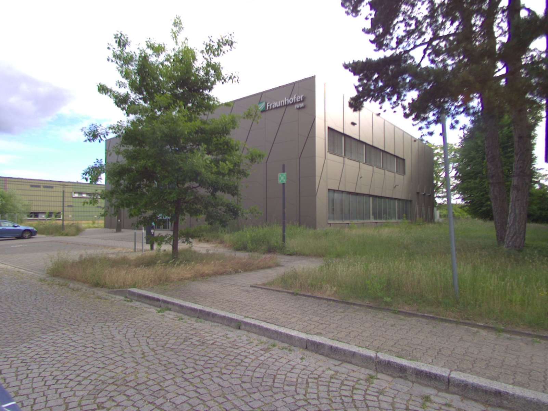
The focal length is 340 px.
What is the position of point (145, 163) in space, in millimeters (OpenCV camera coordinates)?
(-3259, -1039, 8447)

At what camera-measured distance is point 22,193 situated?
75.6 metres

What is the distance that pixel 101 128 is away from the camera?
28.2 feet

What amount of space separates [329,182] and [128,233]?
18239 mm

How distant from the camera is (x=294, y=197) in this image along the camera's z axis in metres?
22.2

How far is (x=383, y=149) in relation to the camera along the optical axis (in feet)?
102

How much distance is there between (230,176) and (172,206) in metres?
2.64

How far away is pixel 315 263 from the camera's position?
1076 centimetres

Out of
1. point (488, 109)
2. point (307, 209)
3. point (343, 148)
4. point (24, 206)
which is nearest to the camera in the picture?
point (488, 109)

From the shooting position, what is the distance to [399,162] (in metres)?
34.9

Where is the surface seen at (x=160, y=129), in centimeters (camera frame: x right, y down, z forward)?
(-275, -177, 808)

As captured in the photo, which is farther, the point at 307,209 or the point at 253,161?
the point at 307,209

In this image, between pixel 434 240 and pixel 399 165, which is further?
pixel 399 165

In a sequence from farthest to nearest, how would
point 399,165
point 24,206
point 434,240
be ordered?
point 24,206 → point 399,165 → point 434,240

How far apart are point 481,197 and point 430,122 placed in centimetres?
3823

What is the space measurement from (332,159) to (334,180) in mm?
1378

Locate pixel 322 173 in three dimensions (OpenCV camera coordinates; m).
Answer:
(3.09, -2.02, 22.04)

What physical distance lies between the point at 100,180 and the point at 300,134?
51.7ft

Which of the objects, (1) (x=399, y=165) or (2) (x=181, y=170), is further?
(1) (x=399, y=165)

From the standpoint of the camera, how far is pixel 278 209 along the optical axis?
22982mm

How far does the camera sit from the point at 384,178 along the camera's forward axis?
3085cm

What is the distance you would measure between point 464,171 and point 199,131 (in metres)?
44.9

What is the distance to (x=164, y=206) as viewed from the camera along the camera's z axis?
30.9 ft
